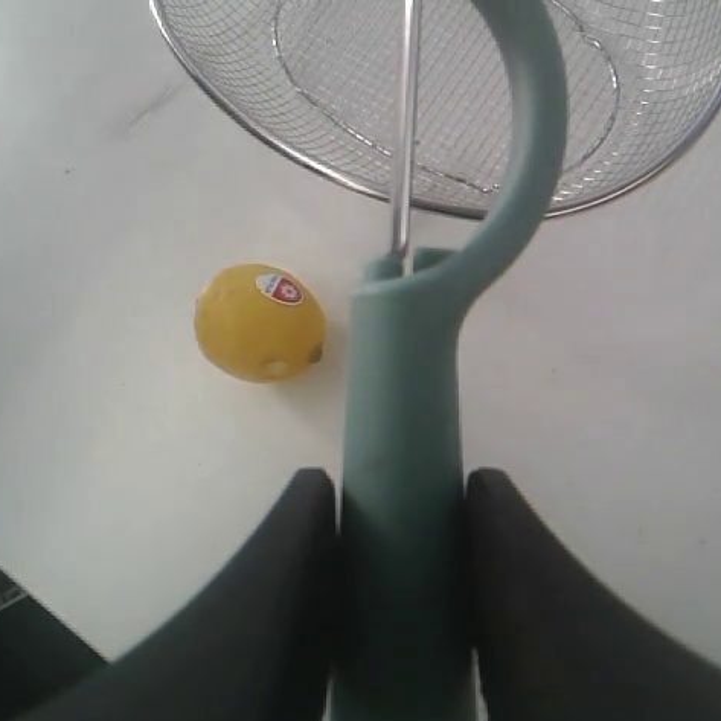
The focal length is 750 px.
* **viewer distance to the peeler at (407,459):** 11 cm
* **the lemon measured width:** 6 cm
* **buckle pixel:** Not visible
